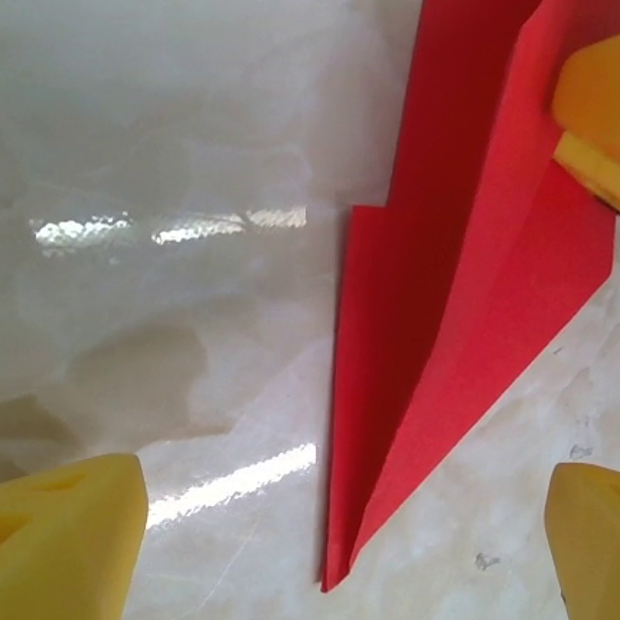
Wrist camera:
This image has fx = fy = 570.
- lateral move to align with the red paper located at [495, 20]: Right by 3 centimetres
